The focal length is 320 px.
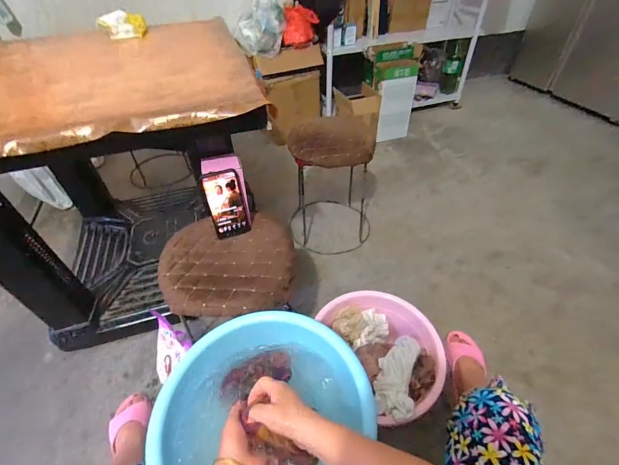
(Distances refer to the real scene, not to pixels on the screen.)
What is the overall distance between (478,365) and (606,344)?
52.3 centimetres

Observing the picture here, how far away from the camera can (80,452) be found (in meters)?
0.819

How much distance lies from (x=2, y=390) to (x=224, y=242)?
0.859 meters

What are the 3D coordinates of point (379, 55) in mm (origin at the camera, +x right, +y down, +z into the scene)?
(395, -996, 1792)

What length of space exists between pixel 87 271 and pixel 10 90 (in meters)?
0.644

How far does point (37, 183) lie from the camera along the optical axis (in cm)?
141.0

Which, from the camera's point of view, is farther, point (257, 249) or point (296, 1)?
point (296, 1)

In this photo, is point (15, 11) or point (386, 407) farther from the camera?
point (15, 11)

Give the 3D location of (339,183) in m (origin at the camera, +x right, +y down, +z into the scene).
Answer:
(0.141, -0.230, 1.488)

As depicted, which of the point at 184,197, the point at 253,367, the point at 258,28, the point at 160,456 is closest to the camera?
the point at 160,456

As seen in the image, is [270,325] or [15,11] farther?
[15,11]

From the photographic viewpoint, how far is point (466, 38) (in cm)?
206.4

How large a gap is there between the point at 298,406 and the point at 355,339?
0.506m

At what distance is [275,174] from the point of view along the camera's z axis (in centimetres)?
185.7

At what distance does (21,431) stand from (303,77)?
6.211ft

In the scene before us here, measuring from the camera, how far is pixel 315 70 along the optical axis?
1.839 metres

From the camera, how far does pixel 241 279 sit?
660 mm

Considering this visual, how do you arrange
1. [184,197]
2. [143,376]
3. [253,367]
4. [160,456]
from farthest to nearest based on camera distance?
[184,197]
[143,376]
[253,367]
[160,456]

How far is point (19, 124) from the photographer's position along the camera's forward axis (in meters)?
0.582

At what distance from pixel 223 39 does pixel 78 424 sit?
117.7cm

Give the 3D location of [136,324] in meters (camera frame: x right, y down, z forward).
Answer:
(-0.558, 0.296, 1.025)

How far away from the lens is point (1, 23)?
1.420 m

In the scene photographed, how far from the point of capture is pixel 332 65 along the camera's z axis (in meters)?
1.811
